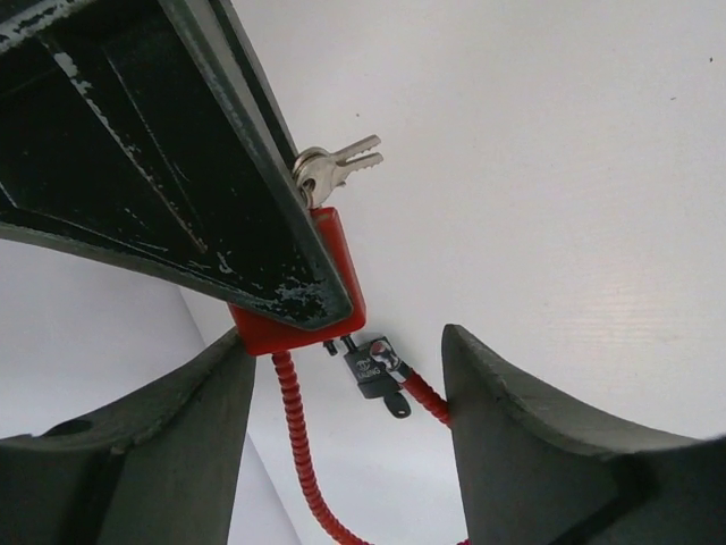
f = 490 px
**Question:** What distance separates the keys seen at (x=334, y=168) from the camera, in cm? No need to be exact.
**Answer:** 12cm

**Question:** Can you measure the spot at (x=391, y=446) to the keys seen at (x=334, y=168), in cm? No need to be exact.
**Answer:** 45cm

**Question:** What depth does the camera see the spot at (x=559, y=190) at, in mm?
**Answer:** 310mm

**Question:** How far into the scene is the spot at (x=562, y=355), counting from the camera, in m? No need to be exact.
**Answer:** 0.36m

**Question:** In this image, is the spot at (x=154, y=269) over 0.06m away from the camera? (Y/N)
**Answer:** Y

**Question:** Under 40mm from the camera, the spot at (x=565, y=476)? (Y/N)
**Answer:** N

